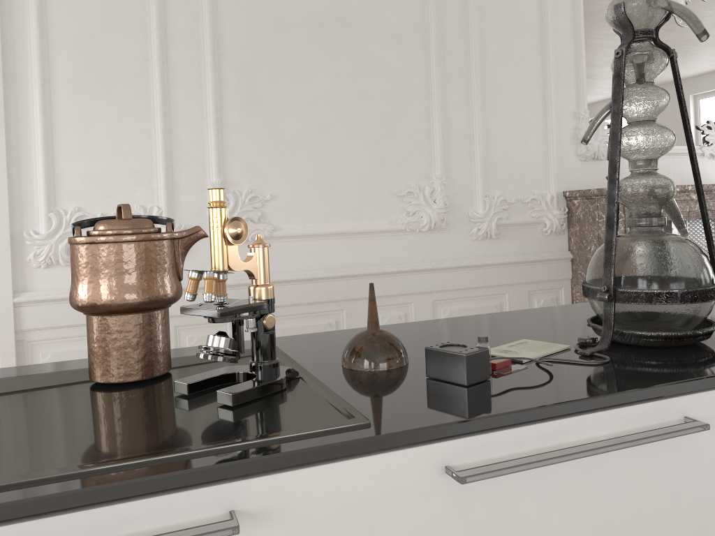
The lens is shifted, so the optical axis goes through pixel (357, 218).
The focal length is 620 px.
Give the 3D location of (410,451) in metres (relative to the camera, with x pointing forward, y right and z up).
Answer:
(0.69, 0.06, -0.26)

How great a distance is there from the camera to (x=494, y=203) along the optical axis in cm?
413

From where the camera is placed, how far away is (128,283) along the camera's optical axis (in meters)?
0.94

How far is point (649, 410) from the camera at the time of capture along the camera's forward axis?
0.82 m

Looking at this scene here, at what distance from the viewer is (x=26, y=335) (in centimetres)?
315

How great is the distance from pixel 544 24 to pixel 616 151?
3.58 meters

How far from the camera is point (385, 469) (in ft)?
2.24

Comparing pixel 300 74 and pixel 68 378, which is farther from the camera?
pixel 300 74

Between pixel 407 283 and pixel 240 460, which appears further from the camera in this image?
pixel 407 283

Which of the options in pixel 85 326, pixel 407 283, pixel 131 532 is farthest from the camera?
pixel 407 283

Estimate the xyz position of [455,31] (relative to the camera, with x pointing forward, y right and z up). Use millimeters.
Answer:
(4066, 646, 1232)

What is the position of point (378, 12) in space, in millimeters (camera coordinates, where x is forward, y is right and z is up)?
(3874, 134, 1292)

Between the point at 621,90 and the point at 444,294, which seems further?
the point at 444,294

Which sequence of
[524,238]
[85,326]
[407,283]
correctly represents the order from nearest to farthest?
[85,326] → [407,283] → [524,238]

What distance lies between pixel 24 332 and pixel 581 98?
3809mm

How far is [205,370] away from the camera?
1.03 metres

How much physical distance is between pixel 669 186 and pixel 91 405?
0.98 meters

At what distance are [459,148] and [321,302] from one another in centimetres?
136

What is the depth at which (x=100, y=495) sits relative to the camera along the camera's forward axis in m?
0.58

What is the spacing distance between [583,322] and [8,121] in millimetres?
3004

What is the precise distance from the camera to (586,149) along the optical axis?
14.4 feet

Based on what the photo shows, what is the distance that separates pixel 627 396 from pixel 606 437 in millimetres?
61

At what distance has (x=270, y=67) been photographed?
3.63m
